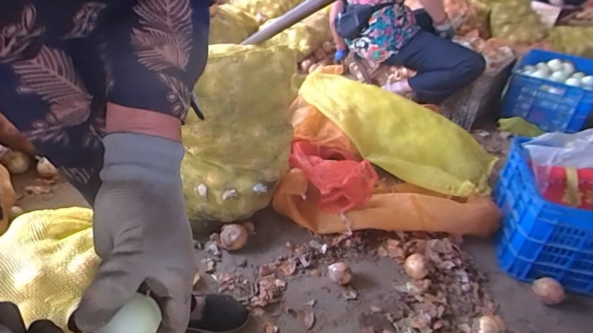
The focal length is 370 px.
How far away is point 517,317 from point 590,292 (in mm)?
246

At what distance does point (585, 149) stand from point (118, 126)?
1228mm

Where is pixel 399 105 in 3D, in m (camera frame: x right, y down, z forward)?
(0.385, -0.227, 1.397)

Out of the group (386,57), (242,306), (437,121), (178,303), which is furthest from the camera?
(386,57)

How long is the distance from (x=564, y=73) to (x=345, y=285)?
1.692 meters

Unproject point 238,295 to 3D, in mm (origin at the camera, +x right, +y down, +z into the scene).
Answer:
(-148, 332, 959)

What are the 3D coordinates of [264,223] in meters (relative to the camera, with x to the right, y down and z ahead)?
(-0.097, 0.173, 1.133)

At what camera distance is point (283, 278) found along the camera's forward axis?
100.8 centimetres

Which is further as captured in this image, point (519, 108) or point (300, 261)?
point (519, 108)

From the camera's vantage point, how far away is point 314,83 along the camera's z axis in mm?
1532

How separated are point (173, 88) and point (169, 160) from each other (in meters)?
0.058

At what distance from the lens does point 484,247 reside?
1203 mm

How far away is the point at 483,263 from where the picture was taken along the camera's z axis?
110.0cm

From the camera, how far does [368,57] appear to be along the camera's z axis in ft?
5.477

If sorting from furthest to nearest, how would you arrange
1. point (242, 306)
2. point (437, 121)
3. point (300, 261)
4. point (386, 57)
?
1. point (386, 57)
2. point (437, 121)
3. point (300, 261)
4. point (242, 306)

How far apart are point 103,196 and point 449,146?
1224mm

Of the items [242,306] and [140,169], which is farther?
[242,306]

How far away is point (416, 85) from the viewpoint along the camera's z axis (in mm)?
1696

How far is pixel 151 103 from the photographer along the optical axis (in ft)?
0.981

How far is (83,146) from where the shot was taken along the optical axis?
380 millimetres

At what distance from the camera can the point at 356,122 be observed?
138.8cm

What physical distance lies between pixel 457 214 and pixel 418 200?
11.9 centimetres
